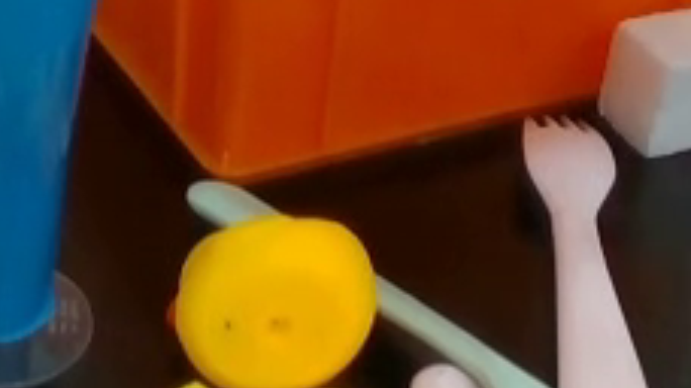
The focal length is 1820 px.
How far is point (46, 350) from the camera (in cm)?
47.3
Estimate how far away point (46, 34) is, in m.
0.42
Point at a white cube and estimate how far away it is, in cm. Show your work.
Position in the image: (680, 62)
Opposite edges: (677, 10), (677, 150)
Size in pixels = 150 - 10 = 140 px
Actual size ≈ 4.4 cm
Distance = focal length × actual size / size in pixels = 1820 × 4.4 / 140 = 57.2 cm
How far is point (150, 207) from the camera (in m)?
0.54
